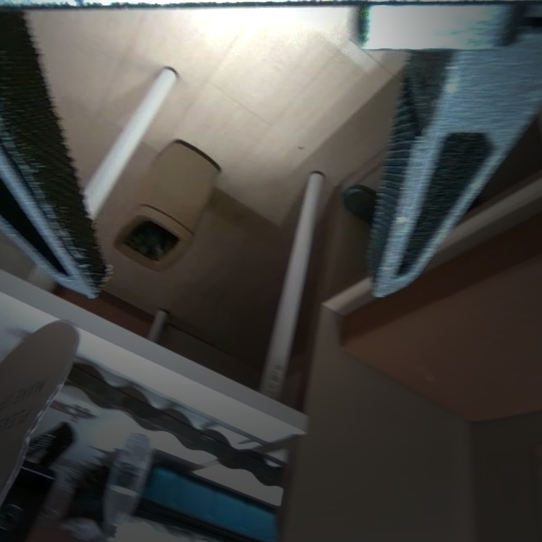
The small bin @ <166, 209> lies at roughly 1.22m from the camera.
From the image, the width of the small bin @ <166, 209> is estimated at 0.16m.
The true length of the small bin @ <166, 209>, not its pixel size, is 0.35m.
